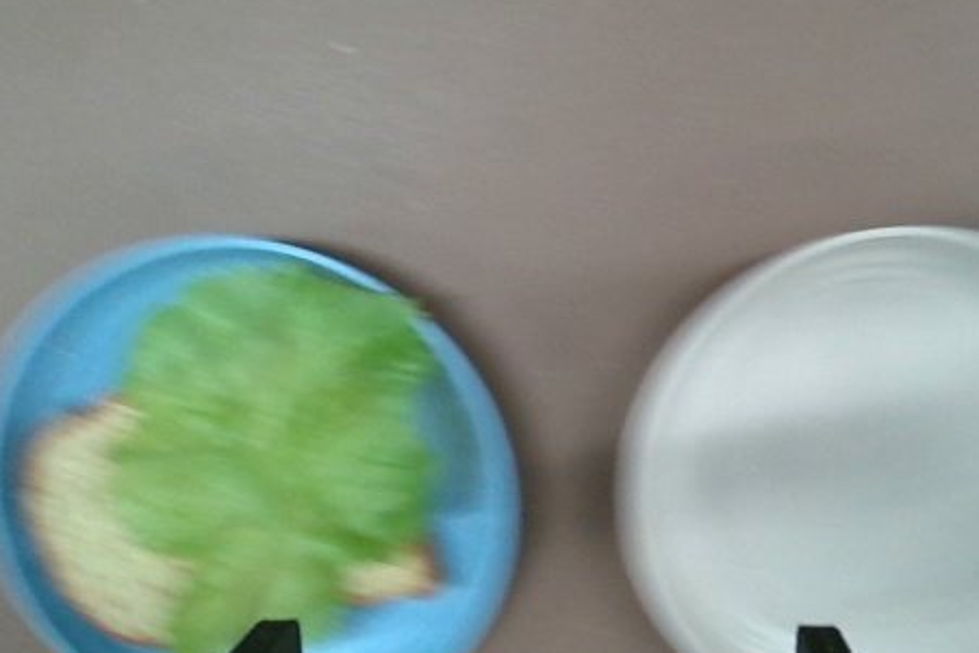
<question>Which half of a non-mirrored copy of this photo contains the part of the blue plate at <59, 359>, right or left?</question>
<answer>left</answer>
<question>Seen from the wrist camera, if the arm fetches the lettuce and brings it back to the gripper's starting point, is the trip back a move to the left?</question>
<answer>no</answer>
